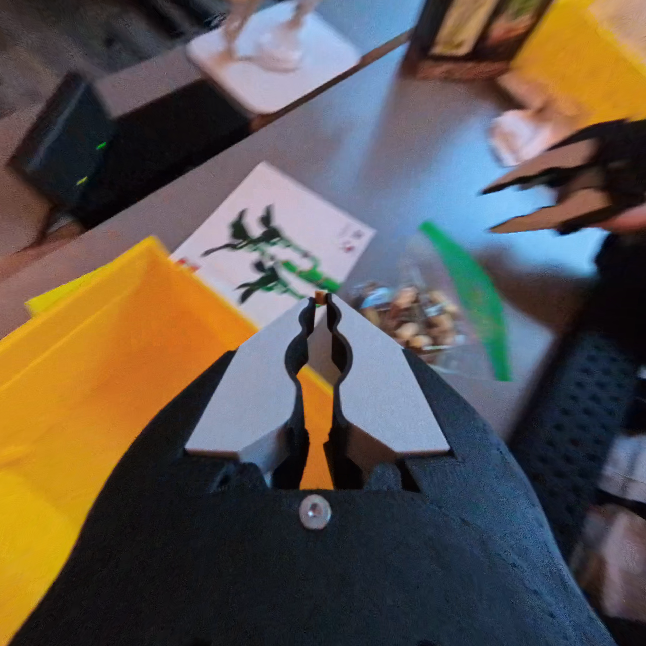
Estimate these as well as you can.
Where along the depth axis is the spot at 597,180, counting from the camera in millimetres? Use a full sentence.
Answer: The spot at 597,180 is at a depth of 290 millimeters.
How far does the spot at 586,251 sit from the spot at 597,180 in millimetres? Use a full sentence.
Answer: The real-world distance between the spot at 597,180 and the spot at 586,251 is approximately 171 millimeters.
How far is the spot at 586,251 from me, looking through this camera in millimetres? Use a full sentence.
Answer: The spot at 586,251 sits 414 millimeters from the camera.
How far is the spot at 389,257 from where the picture was taken in millimetres? Use a full sentence.
Answer: The camera sees the spot at 389,257 at a depth of 350 millimeters.
From where this photo was taken, how far away is the spot at 357,488 in millimetres? Use a full sentence.
Answer: The spot at 357,488 lies at roughly 252 millimeters from the camera.
